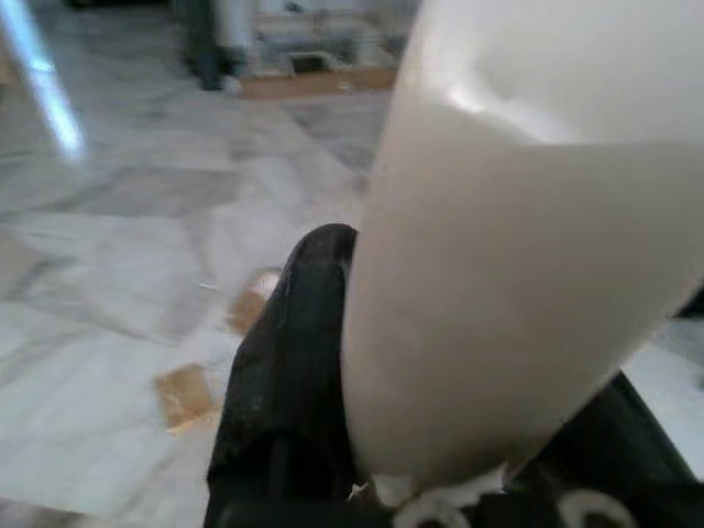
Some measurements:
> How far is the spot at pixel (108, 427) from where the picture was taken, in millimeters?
Approximately 862 mm
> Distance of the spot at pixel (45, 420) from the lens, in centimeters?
Approximately 86.9 cm
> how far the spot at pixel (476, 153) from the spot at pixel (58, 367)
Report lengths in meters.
Approximately 1.127 m
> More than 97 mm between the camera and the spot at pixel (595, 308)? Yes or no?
No
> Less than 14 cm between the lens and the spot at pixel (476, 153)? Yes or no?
Yes
